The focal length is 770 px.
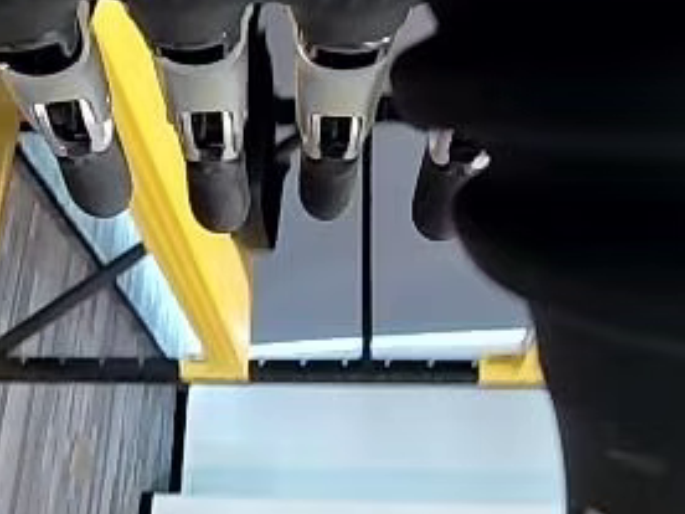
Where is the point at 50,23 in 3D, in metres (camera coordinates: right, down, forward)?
(-0.039, -0.031, 0.106)

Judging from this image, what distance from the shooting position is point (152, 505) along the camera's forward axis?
1.810 m

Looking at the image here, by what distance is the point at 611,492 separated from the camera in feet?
0.213

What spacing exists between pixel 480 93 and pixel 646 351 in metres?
0.023

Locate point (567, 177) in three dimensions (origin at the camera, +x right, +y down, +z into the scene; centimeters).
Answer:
(1.6, -0.5, 6.2)

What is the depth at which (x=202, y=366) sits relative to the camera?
84.9 centimetres

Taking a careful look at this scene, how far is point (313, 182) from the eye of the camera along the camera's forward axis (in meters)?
0.182

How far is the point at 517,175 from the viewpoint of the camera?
0.065 m

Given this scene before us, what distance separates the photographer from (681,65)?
53 millimetres

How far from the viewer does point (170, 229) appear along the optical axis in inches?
22.43

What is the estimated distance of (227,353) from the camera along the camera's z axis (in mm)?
802

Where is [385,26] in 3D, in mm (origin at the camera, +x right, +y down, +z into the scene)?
(6, -34, 125)

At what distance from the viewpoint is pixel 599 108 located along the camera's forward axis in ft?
0.184
